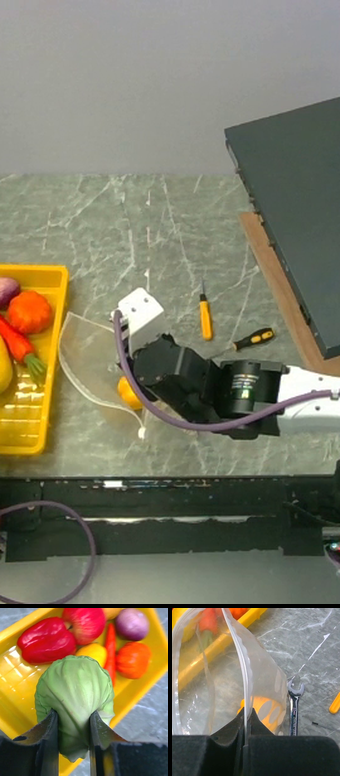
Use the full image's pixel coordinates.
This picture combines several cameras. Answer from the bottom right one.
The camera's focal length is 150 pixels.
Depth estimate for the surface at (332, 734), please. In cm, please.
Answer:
around 34 cm
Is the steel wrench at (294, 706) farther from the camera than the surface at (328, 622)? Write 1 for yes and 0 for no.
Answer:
0
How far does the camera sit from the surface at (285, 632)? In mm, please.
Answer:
around 393 mm
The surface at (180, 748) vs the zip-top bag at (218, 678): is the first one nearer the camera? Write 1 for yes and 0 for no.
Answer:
1
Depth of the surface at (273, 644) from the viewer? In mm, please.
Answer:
around 384 mm
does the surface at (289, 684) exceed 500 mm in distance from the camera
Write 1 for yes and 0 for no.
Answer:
0
